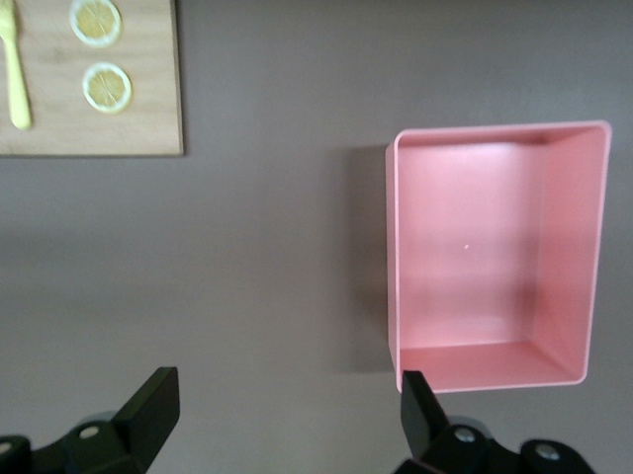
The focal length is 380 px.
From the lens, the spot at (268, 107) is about 50.3 centimeters away.
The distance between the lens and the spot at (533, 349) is 55.4 centimeters.
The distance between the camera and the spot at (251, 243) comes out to 53.8 centimeters.
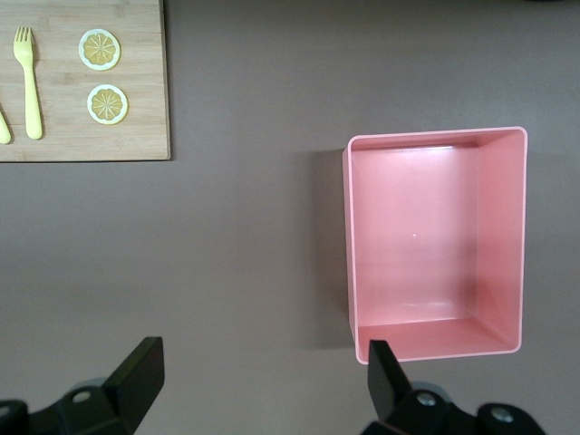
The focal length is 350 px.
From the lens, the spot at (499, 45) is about 54.3 centimeters away.
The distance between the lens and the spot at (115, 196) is 55.7 centimeters.
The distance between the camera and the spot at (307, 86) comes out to 54.4 centimeters.
